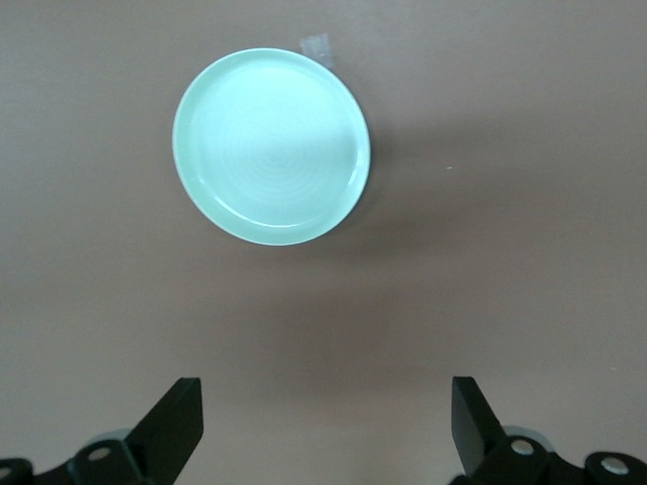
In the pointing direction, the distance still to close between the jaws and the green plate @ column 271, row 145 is 0.256 m.
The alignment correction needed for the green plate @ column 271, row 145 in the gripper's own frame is 0.070 m left and 0.118 m up.
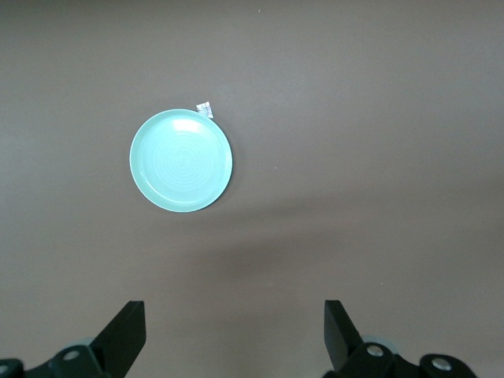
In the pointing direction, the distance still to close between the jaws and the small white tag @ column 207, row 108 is 0.405 m.
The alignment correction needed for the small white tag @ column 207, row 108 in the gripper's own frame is 0.075 m left and 0.180 m up.
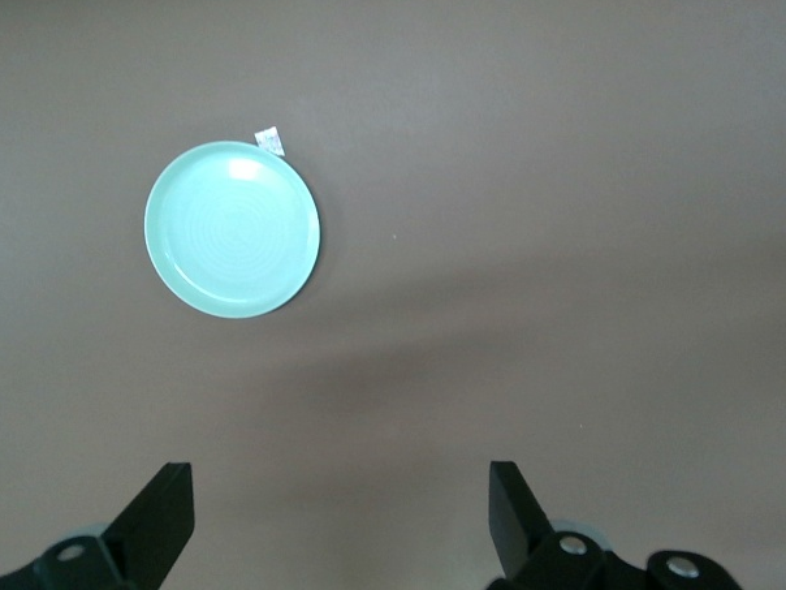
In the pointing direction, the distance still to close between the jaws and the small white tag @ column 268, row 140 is 0.385 m.
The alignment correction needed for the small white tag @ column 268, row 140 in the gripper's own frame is 0.101 m left and 0.180 m up.
